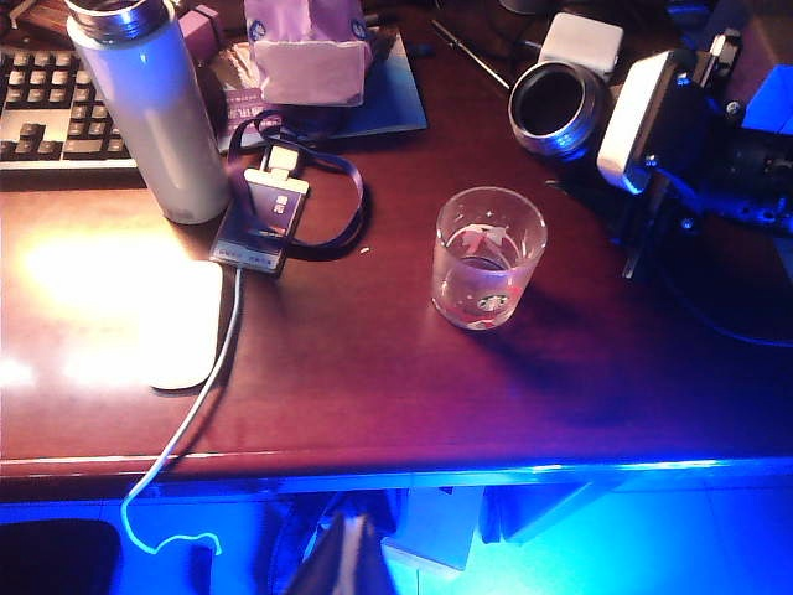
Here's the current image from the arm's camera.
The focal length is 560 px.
For my lab report, what is the width of the cup seen at [491, 232]? (Unit: centimetres) Format: JSON Answer: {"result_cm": 7.4}
How long would the cup seen at [491, 232] be if I held it up to a ruler? (Unit: centimetres) Format: JSON Answer: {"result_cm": 11.2}
Tell me the distance from the viewpoint to the cup seen at [491, 232]. (Unit: centimetres) Format: JSON Answer: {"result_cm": 43.9}
